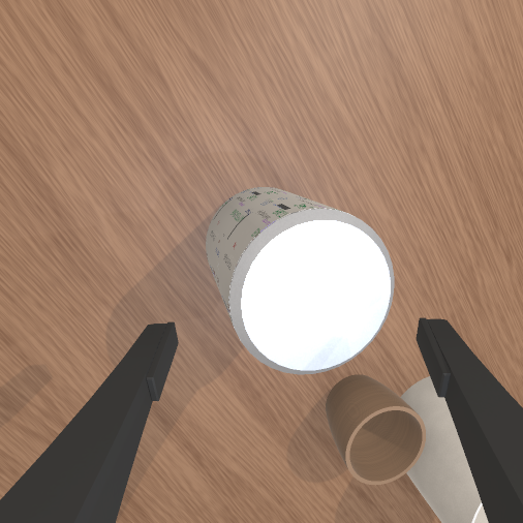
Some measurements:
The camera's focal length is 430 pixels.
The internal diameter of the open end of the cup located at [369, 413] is 53 millimeters.
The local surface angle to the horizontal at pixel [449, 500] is 90 degrees.
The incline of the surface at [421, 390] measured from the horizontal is 87 degrees.
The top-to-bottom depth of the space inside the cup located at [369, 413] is 50 millimeters.
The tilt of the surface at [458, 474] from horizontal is 90 degrees.
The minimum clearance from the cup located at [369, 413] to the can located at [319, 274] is 81 millimeters.
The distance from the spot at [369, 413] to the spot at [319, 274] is 140 millimeters.
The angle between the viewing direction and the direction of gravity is 19 degrees.
